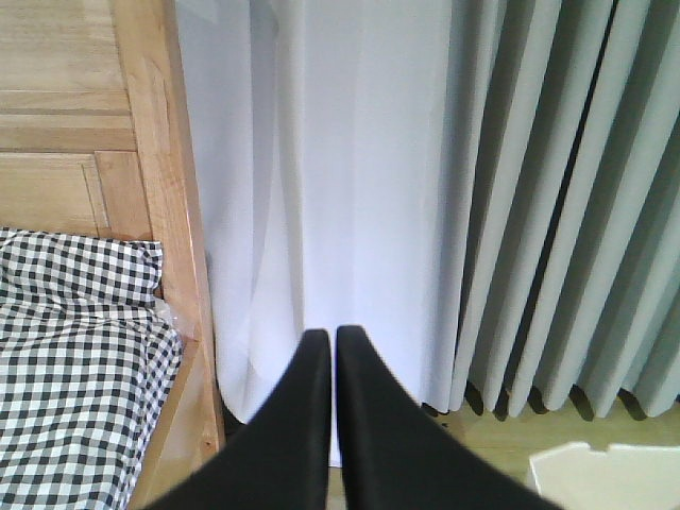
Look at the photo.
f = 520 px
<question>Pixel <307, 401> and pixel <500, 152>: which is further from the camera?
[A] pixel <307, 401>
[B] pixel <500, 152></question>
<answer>B</answer>
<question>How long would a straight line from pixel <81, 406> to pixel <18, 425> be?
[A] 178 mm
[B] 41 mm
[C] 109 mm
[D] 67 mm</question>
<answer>D</answer>
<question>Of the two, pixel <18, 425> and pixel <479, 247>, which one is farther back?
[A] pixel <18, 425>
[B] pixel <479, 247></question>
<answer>B</answer>
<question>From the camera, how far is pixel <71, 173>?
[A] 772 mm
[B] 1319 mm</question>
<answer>A</answer>
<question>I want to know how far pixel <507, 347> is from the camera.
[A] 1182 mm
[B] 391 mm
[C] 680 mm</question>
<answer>A</answer>
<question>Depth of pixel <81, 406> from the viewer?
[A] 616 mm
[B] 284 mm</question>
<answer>A</answer>
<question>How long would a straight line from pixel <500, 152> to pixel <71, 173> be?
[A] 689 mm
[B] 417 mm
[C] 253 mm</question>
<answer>A</answer>
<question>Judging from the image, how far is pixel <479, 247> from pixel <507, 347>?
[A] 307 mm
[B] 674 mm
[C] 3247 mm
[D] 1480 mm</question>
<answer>A</answer>
